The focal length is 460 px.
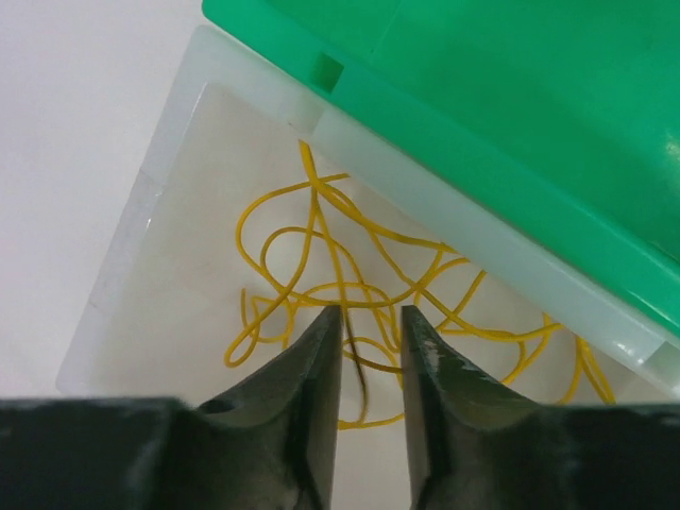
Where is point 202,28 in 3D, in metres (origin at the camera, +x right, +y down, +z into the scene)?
(-0.031, -0.052, 0.107)

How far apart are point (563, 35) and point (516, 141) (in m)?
0.04

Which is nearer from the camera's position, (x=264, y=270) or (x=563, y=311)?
(x=563, y=311)

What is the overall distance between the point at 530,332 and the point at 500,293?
18 millimetres

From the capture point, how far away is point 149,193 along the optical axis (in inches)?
4.77

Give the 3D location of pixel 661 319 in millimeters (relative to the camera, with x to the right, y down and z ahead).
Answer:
(60, 12, 81)

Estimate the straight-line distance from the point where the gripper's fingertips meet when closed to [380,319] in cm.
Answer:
3.7

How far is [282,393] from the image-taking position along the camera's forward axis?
0.08m

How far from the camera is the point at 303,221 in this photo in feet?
0.62

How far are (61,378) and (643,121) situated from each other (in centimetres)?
20.0

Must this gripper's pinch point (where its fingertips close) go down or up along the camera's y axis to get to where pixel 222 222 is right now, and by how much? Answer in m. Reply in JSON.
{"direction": "up", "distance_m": 0.029}

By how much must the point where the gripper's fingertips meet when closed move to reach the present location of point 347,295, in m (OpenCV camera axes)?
(-0.007, -0.002, 0.039)

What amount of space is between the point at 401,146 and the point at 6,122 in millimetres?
244

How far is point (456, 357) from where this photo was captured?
98 mm

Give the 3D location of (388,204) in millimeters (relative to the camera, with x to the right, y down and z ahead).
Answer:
(19, -19, 173)

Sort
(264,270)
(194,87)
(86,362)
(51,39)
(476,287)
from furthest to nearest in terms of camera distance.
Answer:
(51,39) > (264,270) > (476,287) > (86,362) > (194,87)

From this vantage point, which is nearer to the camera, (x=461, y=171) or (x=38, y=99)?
(x=461, y=171)

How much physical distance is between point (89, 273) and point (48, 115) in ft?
0.26

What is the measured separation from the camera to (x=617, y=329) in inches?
3.31

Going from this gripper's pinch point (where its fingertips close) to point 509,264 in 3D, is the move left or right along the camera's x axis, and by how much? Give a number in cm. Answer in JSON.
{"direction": "right", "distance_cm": 2.4}

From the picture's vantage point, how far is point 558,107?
0.481 ft

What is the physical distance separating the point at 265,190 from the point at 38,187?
138 mm

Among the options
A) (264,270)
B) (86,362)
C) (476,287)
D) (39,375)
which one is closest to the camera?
(86,362)

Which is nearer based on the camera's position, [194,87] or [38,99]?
[194,87]

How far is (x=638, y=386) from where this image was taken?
0.502 feet

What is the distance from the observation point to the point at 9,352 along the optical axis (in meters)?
0.28

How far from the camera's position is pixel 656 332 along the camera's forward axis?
3.20 inches
